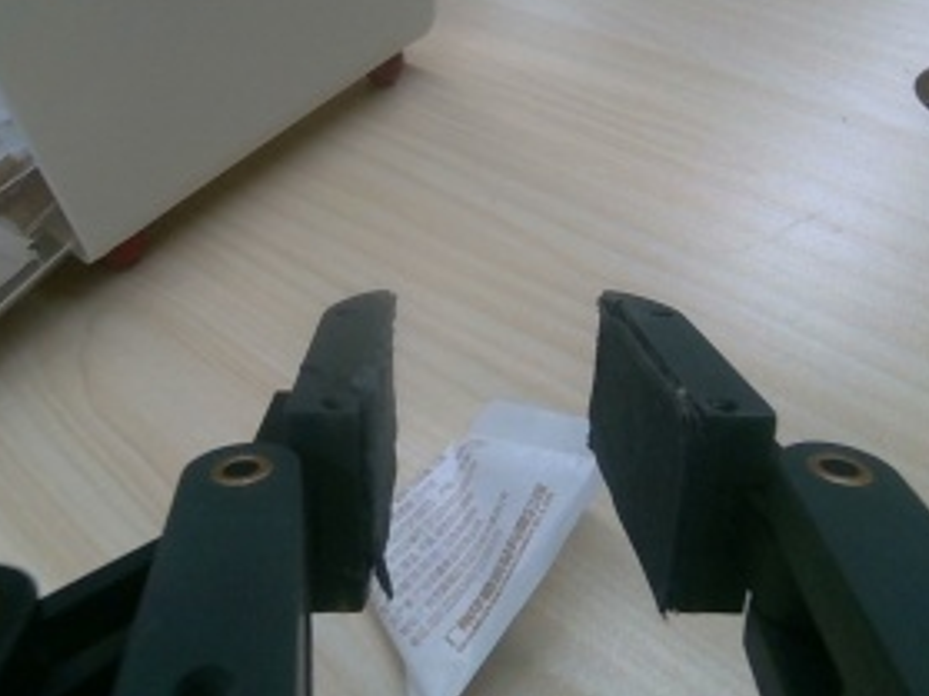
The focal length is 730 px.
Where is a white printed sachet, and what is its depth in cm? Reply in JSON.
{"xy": [481, 521], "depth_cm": 15.0}
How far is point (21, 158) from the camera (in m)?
0.178
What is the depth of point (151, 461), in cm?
17.9
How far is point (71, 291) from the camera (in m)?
0.220
